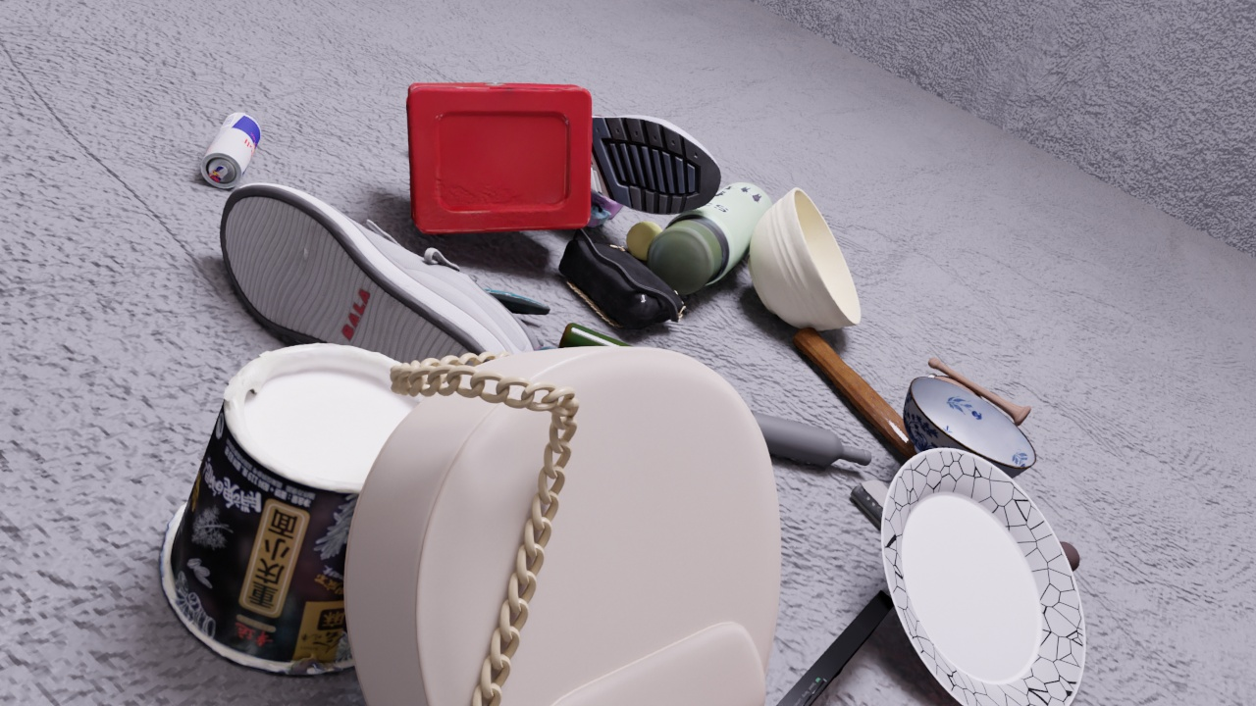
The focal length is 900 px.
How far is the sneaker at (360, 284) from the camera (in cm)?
64.1
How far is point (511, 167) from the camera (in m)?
0.730
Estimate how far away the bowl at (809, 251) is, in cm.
91.9
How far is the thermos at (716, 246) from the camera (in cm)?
93.4
